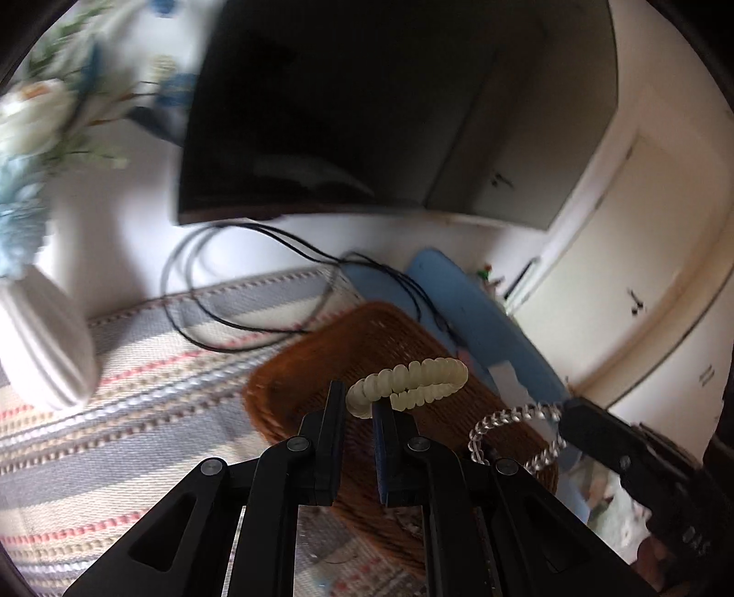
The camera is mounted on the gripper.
Input: Is the surface at 303,466 or is the surface at 442,319 the farther one from the camera?
Output: The surface at 442,319 is deeper.
Input: Tell me the distance from the camera to the surface at 501,140. Round it.
Output: Close to 10 inches.
Input: Depth check: is the surface at 315,124 in front of the surface at 472,514 from the camera's point of view? Answer yes or no.
Output: No.
